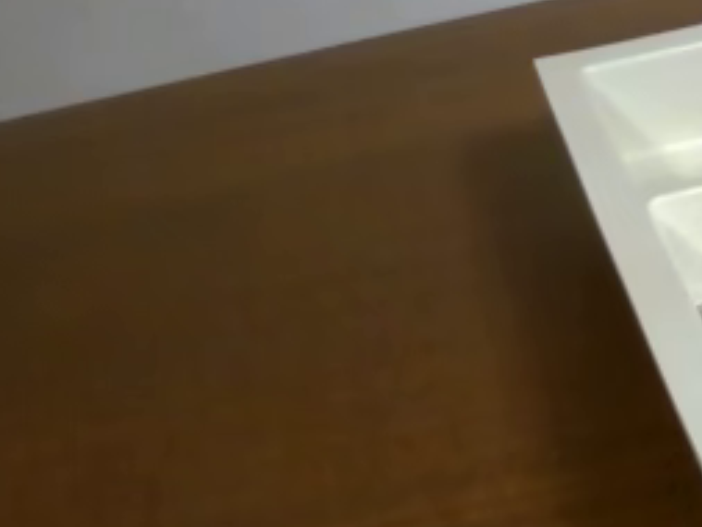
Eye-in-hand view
Which object lies further away from the lens, the spot at pixel <481, 337> or the spot at pixel <589, 492>?
Answer:
The spot at pixel <481, 337>.
Which object lies further away from the lens, the spot at pixel <431, 92> or the spot at pixel <459, 281>?
Answer:
The spot at pixel <431, 92>.
Which object lies further away from the lens, the spot at pixel <312, 101> or the spot at pixel <564, 517>?
Answer:
The spot at pixel <312, 101>.
For the log: distance between the spot at pixel <509, 506> and the spot at pixel <459, 281> (m)?
Answer:
0.121 m.
distance from camera to the spot at pixel <509, 506> (m)?
Answer:
0.282 m.
What is the true 3D distance from the spot at pixel <431, 92> to the spot at pixel <481, 337> (m)?
Answer:
0.217 m.
